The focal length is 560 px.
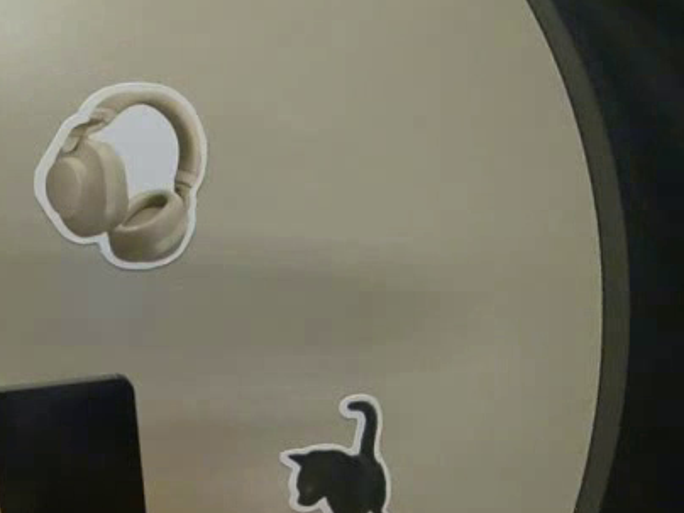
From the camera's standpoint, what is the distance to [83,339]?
141 millimetres

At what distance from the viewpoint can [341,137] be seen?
171 mm

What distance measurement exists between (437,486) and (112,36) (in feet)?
0.676

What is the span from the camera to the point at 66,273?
0.461 feet

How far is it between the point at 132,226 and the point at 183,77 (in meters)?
0.056

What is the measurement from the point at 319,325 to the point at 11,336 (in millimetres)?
94

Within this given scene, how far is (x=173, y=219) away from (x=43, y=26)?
84mm

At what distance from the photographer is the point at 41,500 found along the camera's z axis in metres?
0.087

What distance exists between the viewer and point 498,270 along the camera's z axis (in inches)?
7.72

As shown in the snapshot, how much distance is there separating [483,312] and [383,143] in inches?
2.89

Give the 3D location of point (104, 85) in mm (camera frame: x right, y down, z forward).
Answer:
(-66, -61, 147)

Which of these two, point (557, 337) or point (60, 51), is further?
point (557, 337)

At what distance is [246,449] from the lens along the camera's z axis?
0.158 meters

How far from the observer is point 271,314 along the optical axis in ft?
0.529

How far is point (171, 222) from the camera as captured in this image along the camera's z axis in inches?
6.00

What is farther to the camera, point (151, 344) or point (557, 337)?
point (557, 337)

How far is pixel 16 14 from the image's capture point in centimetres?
13.9

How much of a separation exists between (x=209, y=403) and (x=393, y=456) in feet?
0.232

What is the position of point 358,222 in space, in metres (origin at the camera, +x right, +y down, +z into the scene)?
(0.005, -0.012, 0.171)

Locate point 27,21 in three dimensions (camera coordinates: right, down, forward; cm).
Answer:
(-8.8, -9.2, 14.0)
